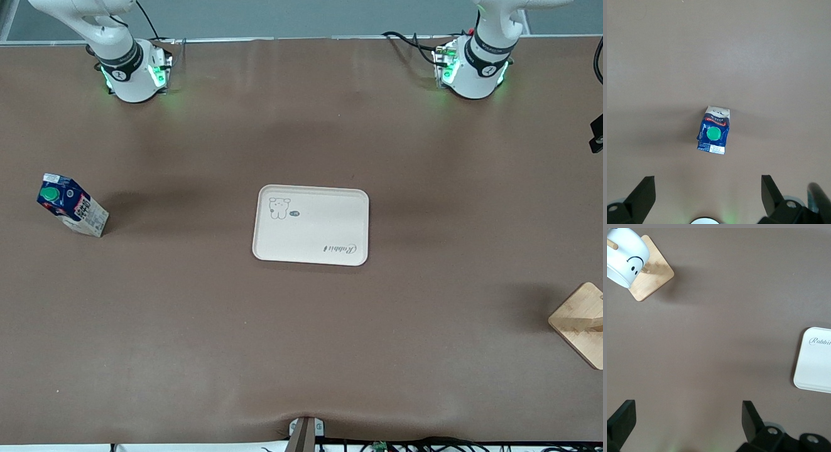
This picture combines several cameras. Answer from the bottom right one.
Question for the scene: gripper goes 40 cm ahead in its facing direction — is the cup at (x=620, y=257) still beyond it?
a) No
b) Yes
a
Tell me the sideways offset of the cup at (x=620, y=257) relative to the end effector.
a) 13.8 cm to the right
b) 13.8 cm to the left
b
